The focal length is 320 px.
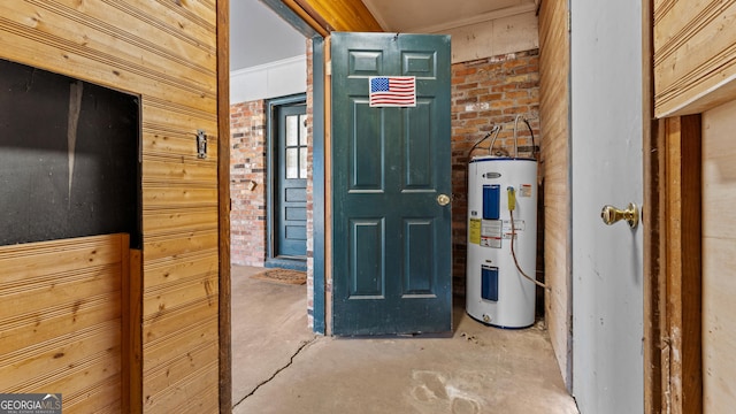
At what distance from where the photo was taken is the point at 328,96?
7.62ft

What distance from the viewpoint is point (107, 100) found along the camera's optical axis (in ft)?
3.36

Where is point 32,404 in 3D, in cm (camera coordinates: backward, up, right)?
(-85, -52, -89)

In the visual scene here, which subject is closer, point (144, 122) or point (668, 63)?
point (668, 63)

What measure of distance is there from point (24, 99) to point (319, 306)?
6.22 feet

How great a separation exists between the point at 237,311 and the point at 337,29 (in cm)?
246

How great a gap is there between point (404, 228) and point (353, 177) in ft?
1.69

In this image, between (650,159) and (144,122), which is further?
(144,122)

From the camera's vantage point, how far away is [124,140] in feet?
3.52

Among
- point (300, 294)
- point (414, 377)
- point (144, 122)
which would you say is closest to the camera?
point (144, 122)

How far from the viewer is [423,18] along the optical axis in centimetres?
304

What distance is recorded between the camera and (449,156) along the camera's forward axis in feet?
7.56

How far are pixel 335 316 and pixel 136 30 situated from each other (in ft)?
6.30

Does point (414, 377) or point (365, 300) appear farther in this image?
point (365, 300)

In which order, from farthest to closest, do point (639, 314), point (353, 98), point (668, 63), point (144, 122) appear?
point (353, 98) → point (144, 122) → point (639, 314) → point (668, 63)

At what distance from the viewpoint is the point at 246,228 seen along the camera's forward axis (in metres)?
4.60

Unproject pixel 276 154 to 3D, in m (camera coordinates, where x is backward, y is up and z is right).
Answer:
(-4.52, 0.74, -1.28)

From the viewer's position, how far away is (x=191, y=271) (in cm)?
124

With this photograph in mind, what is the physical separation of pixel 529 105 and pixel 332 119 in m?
1.79

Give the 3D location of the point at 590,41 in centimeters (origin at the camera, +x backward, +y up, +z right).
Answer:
(-125, 64, 86)

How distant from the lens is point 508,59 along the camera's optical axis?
2.90 m

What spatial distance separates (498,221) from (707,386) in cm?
191

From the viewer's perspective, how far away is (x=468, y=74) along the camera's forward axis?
3072mm
